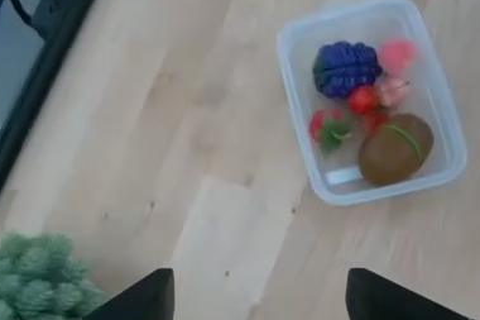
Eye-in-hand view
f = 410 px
Does the small red toy strawberry at (x=329, y=128) lie within pixel columns width / 2 to width?
Answer:
yes
If you counted objects on each side of the photo's vertical midline, which side's count, right or left, would leave out the small red toy strawberry at (x=329, y=128)?
Answer:
left
If pixel rows were numbered from the bottom of the photo upward, which of the small red toy strawberry at (x=329, y=128) or the pink fruit at (x=398, y=49) would sit on a higher-numbered row?
Answer:
the pink fruit
